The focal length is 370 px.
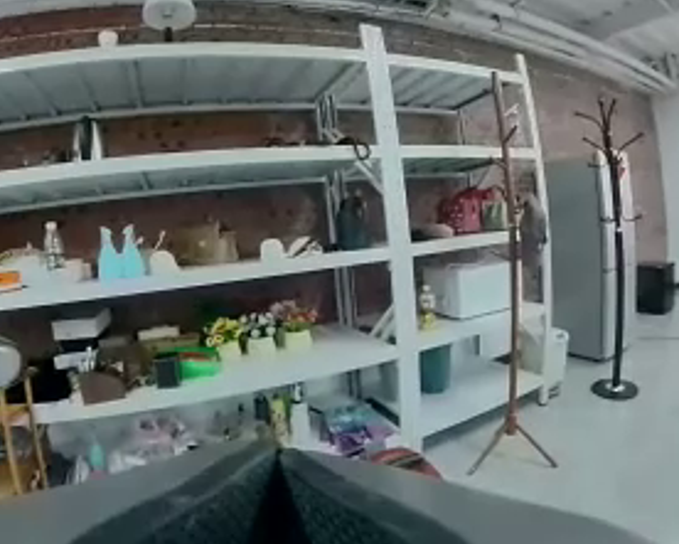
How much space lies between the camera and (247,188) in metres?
1.923

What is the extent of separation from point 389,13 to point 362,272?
1.661 m

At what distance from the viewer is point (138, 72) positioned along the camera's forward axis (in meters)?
1.262

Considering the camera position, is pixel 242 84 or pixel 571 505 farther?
pixel 242 84

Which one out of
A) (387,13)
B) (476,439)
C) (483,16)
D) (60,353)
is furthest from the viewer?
(483,16)

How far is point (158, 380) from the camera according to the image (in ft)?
4.004

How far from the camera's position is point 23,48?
4.486 ft

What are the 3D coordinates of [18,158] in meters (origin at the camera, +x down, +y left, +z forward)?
(-0.575, 1.585, 1.407)

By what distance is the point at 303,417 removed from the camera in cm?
159.1

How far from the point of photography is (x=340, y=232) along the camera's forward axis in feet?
5.067

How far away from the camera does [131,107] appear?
5.189 feet

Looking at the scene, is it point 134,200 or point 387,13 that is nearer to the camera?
point 134,200

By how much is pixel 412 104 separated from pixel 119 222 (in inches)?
73.28

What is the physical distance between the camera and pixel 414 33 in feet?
7.710

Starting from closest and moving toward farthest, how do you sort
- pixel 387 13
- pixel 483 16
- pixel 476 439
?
pixel 476 439 → pixel 387 13 → pixel 483 16

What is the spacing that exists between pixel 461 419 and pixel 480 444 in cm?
19.8

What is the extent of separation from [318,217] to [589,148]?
297.9 cm

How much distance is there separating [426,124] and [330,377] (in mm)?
1723

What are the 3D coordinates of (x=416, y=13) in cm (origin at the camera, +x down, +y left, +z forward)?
(-167.2, -54.9, 215.2)

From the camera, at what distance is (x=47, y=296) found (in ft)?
3.348

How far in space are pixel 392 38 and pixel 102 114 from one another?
6.176ft

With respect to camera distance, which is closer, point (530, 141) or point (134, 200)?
point (134, 200)

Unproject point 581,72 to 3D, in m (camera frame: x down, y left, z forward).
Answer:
(-1.987, -2.521, 3.277)
